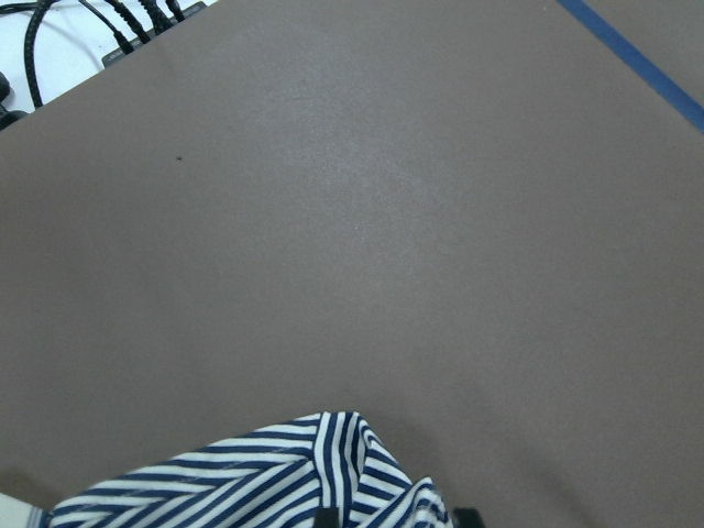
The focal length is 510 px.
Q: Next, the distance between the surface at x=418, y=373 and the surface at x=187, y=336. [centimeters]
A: 10 centimeters.
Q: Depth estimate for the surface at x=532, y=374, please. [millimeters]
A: 209 millimeters.
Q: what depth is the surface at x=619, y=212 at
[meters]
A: 0.23 meters.
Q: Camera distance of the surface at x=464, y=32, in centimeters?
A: 27 centimeters.
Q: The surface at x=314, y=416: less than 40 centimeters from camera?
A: Yes.
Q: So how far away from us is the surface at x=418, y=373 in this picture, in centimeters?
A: 21 centimeters.
